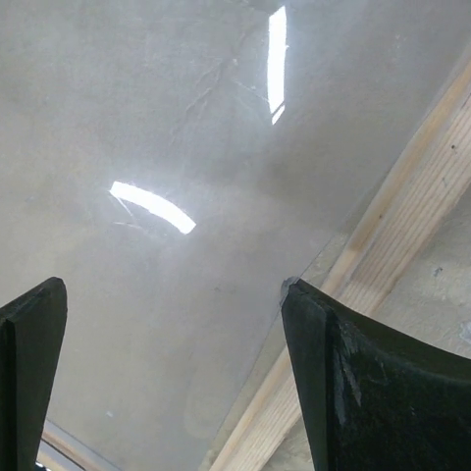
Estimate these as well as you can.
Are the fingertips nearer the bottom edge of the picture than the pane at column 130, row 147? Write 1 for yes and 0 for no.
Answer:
1.
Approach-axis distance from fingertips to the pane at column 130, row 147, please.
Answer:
About 3.0 inches along the axis.
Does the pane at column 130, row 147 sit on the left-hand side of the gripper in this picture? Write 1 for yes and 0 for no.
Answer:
1
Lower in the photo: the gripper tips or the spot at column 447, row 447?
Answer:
The spot at column 447, row 447 is lower in the photo.
